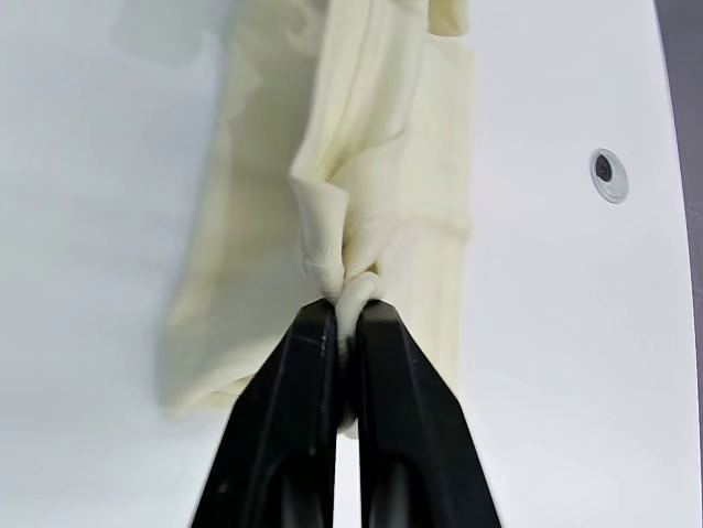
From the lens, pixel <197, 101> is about 7.9 in away.
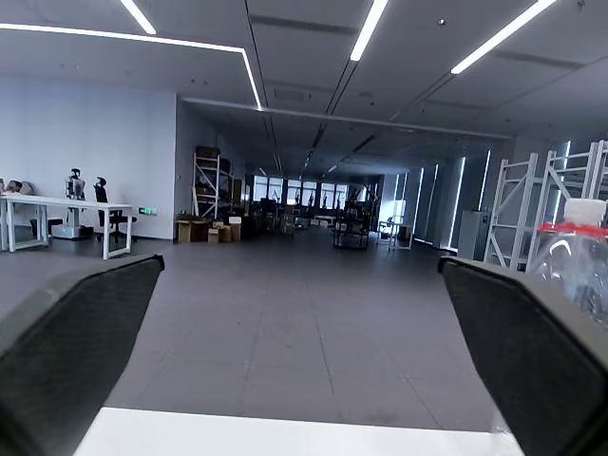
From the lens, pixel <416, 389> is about 57.6 in away.
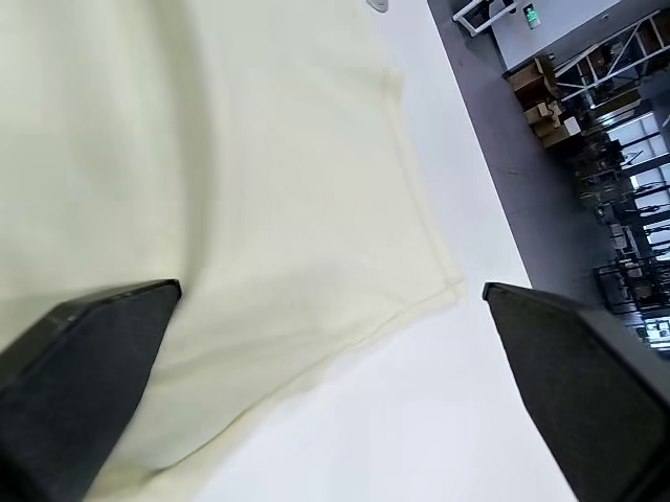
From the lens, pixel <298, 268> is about 4.9 in away.
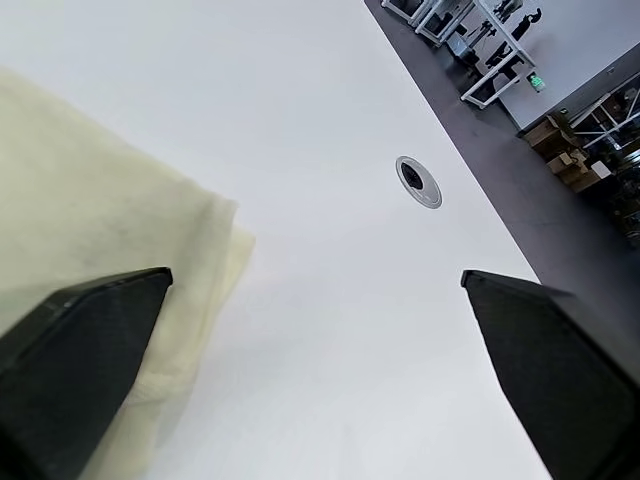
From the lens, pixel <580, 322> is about 2.2 in away.
